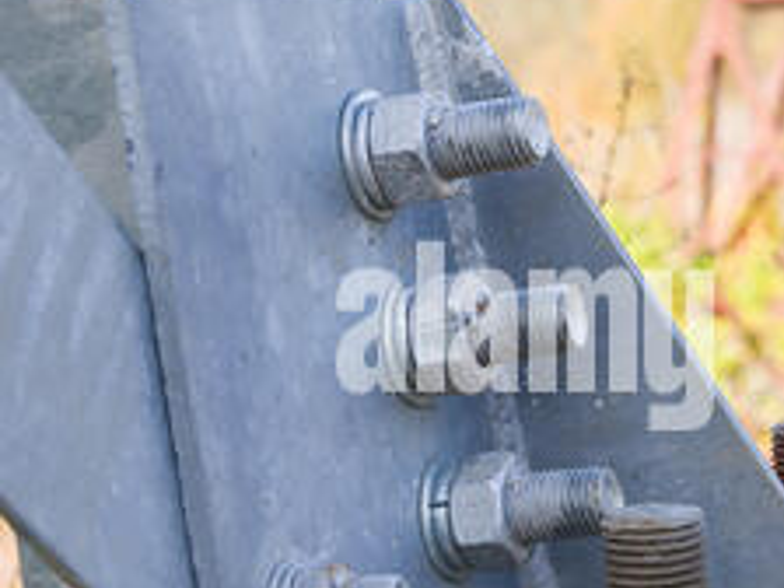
**Question:** narrower than 4 cm, the threaded bolt shank @ x=488, y=138?
**Answer:** Yes.

**Question:** Report the depth value at the threaded bolt shank @ x=488, y=138. I need it in centimeters. Just the number.
**Answer:** 91.7

